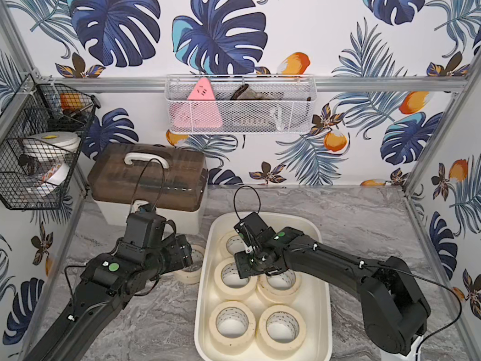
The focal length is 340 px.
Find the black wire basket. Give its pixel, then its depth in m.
(30, 162), 0.958 m
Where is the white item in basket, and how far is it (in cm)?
(55, 151), 81.9 cm
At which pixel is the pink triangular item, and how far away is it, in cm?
(201, 112), 88.6 cm
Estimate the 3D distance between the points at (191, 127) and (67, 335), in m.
0.633
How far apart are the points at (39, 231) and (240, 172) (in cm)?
67.2
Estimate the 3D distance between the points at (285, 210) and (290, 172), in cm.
14.6
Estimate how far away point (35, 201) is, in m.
0.788
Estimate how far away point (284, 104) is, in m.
0.953
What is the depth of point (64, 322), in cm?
46.5
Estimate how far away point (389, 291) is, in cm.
58.2
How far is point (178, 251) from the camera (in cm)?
69.3
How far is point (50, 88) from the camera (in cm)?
93.7
